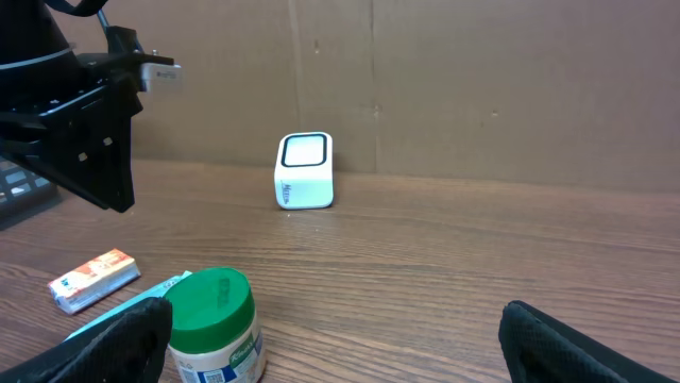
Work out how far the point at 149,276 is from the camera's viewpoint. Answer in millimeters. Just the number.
417
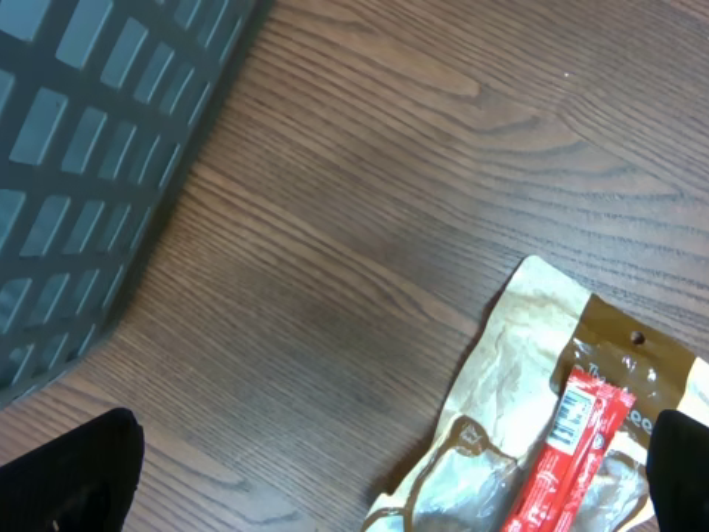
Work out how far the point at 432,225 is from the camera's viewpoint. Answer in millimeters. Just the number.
286
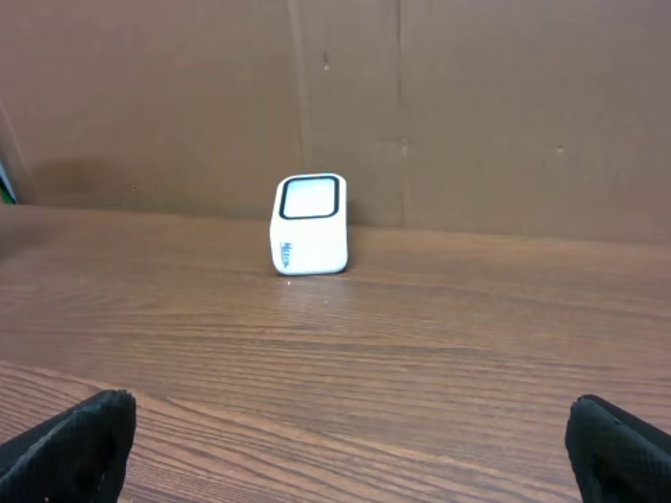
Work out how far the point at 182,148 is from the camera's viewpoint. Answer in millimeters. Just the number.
740
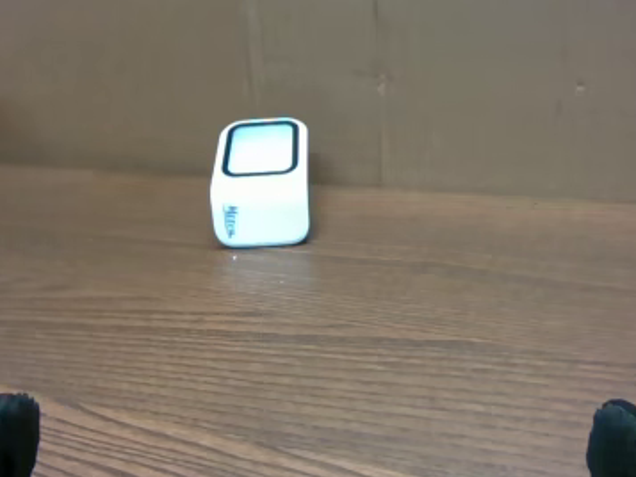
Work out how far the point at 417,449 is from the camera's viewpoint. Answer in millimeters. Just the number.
322
